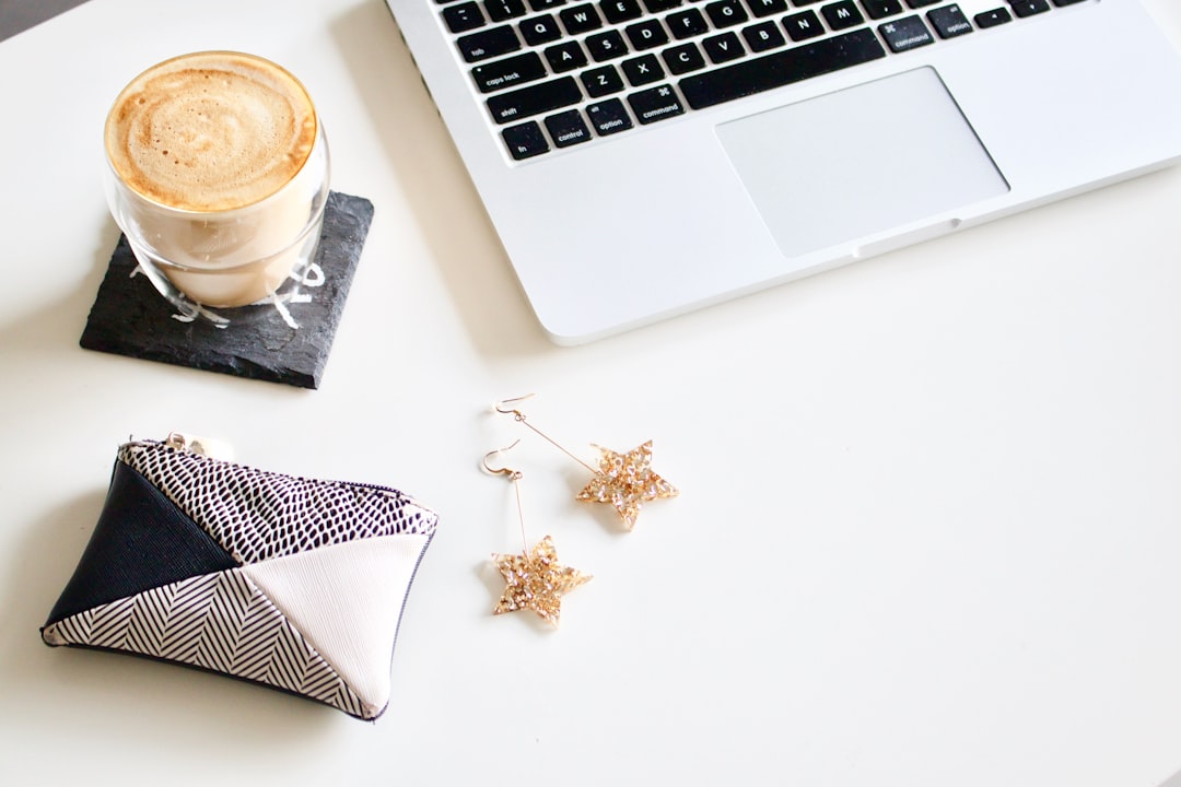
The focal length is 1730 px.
**Compared to the patterned clutch purse at pixel (247, 573), how much farther from the lens is the black keyboard key at pixel (780, 68) (millimeters)? A rough figure will do.**
143 mm farther.

**Tell me the distance between the camera and the spot at pixel (11, 218). Measure in millimeters. A rough figure will do.**
Its depth is about 729 mm.

**What's the depth of the black stone coaster at pixel (245, 338) in this frame (millimeters)? A rough figure will do.**
I'd say 708 mm.

**Could you estimate how far the spot at pixel (394, 185) is from the camera (millimeters)? A rough figure will do.**
The depth is 761 mm.

**How far is the glass coffee cup from me, looking through this camera (millimeters)? A rough figure will do.**
The depth is 643 mm.

**Determine whether the spot at pixel (1155, 102) or the spot at pixel (217, 81) is closer to the camera.**
That would be the spot at pixel (217, 81).

**Using depth, how far is the glass coffee cup at pixel (220, 181) from the black keyboard key at pixel (780, 68) (millimeters)? A rough figure will do.**
roughly 269 mm

